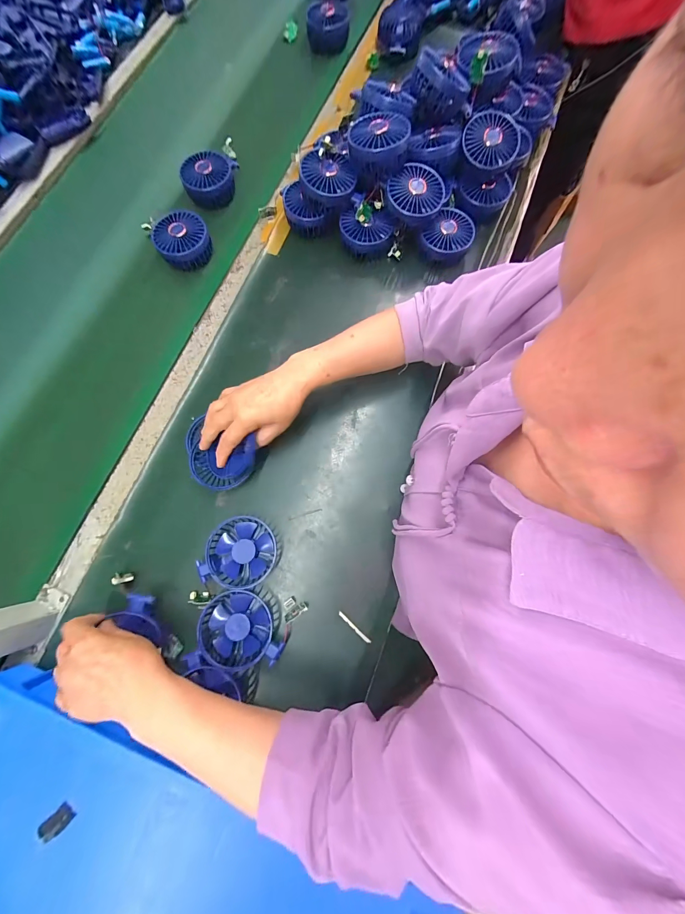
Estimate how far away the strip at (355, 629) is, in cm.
41.3
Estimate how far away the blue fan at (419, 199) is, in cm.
48.5
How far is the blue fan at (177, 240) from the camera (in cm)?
52.8
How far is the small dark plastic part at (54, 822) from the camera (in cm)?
34.7
